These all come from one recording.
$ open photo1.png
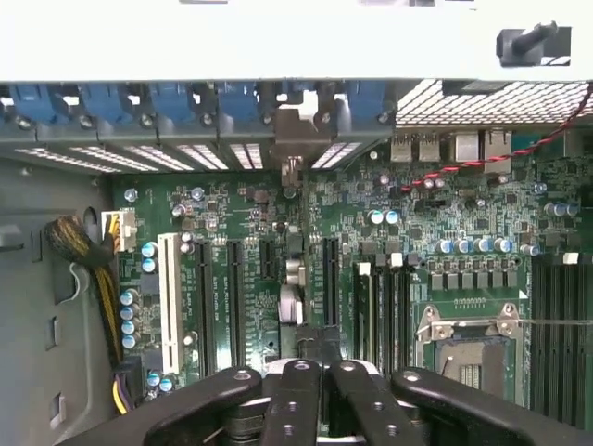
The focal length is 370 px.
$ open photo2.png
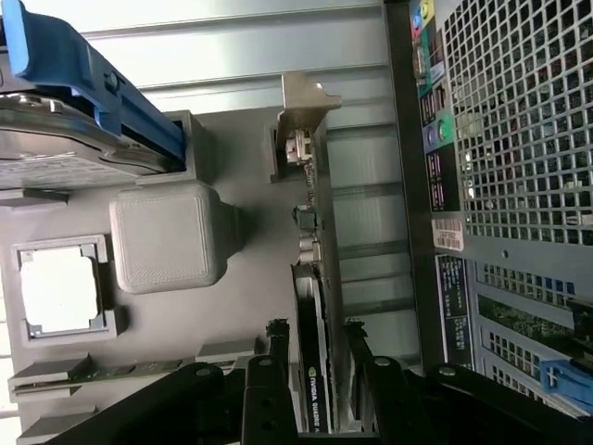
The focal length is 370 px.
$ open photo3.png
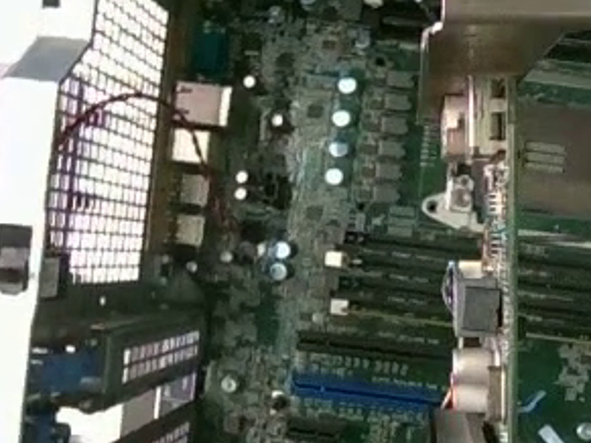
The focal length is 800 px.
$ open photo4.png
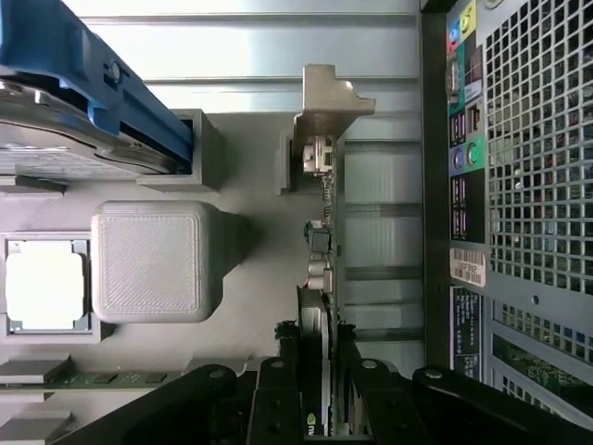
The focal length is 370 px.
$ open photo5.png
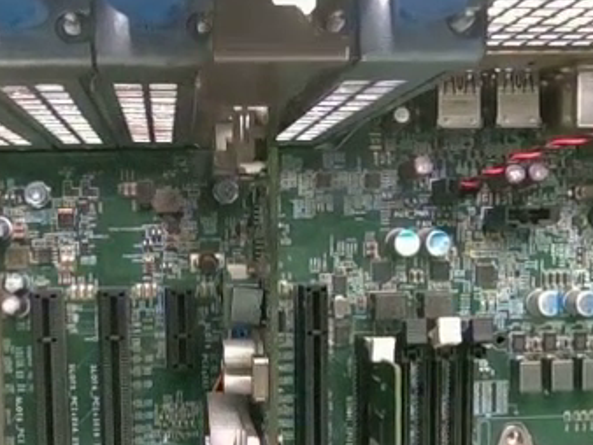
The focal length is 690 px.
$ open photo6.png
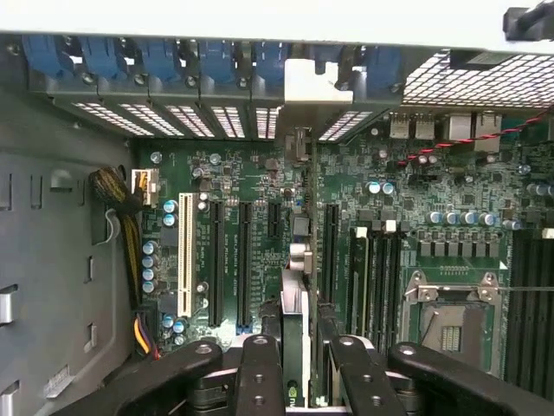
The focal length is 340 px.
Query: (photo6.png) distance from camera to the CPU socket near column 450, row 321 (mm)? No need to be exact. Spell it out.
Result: two hundred fifty-one millimetres
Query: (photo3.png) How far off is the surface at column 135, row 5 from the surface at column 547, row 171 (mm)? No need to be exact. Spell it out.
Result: one hundred eighty-one millimetres
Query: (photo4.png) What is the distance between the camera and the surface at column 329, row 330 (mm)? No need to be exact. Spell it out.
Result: one hundred thirty-eight millimetres
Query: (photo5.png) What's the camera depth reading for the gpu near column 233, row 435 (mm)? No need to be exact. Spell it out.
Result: one hundred thirty-eight millimetres
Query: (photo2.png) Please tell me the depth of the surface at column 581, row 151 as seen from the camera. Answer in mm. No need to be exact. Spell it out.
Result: one hundred twelve millimetres
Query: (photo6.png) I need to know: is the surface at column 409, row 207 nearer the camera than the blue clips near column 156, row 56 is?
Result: no
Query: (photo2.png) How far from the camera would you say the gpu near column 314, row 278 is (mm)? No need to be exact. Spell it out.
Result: one hundred sixty-one millimetres
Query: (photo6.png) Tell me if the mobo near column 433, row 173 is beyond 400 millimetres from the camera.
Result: no
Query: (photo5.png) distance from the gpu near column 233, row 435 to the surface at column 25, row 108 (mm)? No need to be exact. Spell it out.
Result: seventy-nine millimetres
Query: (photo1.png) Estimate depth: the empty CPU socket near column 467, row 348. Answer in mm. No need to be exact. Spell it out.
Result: two hundred forty-three millimetres
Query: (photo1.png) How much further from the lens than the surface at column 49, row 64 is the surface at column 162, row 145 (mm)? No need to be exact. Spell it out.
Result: fifty-four millimetres
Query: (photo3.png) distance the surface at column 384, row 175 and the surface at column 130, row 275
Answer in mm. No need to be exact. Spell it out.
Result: one hundred fifteen millimetres
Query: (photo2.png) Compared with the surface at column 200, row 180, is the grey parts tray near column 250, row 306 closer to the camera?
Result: no
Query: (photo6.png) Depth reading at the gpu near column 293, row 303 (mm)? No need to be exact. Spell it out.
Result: one hundred thirty-seven millimetres
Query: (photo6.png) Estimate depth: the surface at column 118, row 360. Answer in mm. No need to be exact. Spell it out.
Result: two hundred twenty millimetres
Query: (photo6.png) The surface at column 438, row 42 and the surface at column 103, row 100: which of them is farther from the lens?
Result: the surface at column 103, row 100
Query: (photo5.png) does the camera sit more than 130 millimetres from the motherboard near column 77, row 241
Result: yes
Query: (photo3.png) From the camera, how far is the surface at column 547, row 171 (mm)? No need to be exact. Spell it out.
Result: three hundred forty-five millimetres
